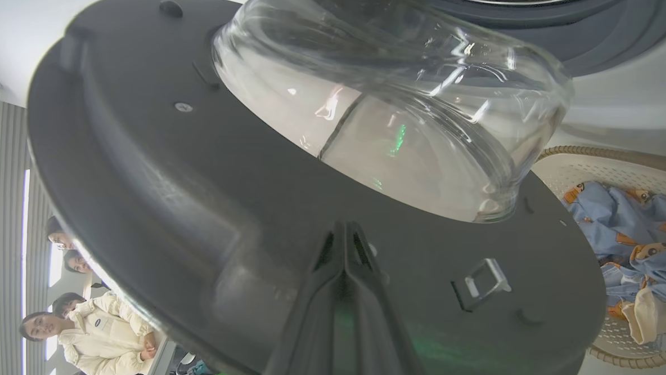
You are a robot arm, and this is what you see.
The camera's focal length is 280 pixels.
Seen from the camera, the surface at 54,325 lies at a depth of 131 centimeters.
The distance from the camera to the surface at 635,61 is 20 centimeters.
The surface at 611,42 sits 19 centimeters from the camera.
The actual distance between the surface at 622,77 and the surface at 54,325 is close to 209 centimeters.
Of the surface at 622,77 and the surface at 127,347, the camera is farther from the surface at 127,347.
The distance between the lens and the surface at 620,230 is 33 centimeters.
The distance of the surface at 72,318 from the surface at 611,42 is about 199 centimeters.
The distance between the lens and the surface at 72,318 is 131 centimeters.
